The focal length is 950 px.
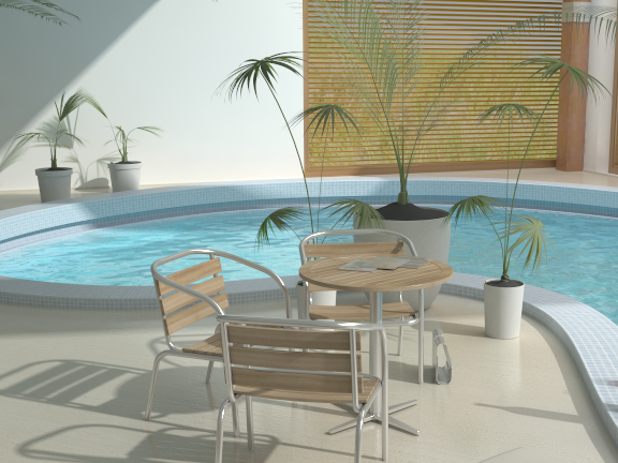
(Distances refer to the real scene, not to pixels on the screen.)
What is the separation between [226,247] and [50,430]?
552 centimetres

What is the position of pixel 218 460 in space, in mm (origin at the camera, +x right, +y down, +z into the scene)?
(-344, 875, 3656)

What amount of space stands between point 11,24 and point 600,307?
26.0 ft

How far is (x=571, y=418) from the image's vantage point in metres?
4.39

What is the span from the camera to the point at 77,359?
17.7 ft

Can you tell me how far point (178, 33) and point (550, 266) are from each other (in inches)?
236

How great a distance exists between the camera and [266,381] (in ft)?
11.9

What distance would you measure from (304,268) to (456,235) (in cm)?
629

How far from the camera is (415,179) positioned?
12543 millimetres

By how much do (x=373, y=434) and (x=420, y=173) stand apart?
984 cm

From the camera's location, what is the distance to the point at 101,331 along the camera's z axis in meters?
5.94

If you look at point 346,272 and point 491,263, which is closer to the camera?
point 346,272

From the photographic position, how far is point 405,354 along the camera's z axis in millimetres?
5404

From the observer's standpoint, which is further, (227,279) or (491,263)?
(491,263)

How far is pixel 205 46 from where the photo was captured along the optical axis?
40.9 ft

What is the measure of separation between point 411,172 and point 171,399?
372 inches

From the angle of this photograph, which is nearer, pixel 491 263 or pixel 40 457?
pixel 40 457

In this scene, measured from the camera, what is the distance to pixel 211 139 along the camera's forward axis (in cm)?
1269

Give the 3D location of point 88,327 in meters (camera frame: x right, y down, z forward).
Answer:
(-1.37, 0.60, 6.05)

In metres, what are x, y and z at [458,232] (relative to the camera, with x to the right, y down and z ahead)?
(1.68, 0.01, 10.60)

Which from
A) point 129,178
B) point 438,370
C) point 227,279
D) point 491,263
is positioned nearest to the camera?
point 438,370

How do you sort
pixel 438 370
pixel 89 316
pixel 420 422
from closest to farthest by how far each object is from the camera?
pixel 420 422 < pixel 438 370 < pixel 89 316

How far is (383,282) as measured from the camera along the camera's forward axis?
406 cm
